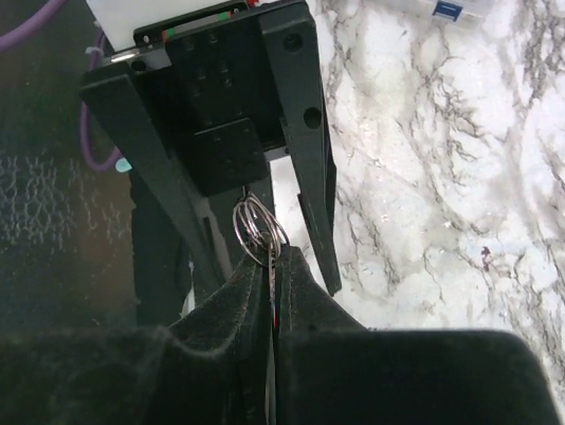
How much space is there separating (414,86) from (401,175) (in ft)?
0.334

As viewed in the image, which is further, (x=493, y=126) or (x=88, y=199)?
(x=88, y=199)

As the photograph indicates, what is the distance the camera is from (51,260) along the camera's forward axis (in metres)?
0.458

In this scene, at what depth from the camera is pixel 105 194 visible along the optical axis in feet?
1.518

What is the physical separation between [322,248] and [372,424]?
163mm

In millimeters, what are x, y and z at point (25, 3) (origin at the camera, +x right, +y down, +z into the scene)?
(-318, -258, 510)

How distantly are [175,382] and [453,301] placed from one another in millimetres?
415

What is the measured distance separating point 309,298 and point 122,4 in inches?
5.71

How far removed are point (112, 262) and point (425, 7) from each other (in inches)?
17.16

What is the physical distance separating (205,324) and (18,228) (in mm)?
478

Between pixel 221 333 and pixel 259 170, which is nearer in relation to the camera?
pixel 221 333

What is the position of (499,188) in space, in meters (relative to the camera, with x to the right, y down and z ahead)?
(0.226, -0.025, 0.422)

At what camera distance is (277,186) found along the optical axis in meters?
0.447

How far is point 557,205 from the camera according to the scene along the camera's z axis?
0.413 m

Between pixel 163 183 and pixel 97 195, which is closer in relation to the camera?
pixel 163 183

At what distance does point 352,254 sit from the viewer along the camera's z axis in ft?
1.401

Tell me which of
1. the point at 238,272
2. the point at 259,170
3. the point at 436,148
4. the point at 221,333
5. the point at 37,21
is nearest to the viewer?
the point at 221,333

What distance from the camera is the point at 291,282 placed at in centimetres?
10.5

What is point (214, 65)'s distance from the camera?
6.89 inches

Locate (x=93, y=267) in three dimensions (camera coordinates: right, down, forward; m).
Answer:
(-0.203, 0.059, 0.452)

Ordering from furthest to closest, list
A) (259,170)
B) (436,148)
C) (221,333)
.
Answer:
(436,148), (259,170), (221,333)

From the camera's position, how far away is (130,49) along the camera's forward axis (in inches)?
6.98

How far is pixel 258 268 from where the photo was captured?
0.386 ft
